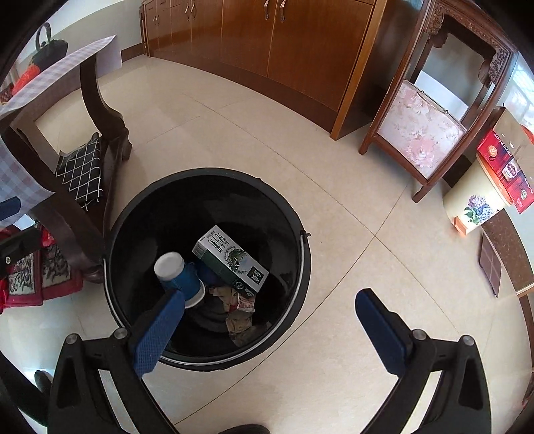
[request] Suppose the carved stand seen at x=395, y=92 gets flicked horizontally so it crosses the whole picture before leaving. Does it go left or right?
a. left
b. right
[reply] a
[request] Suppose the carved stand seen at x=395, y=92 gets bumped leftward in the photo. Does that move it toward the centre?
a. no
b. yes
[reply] b
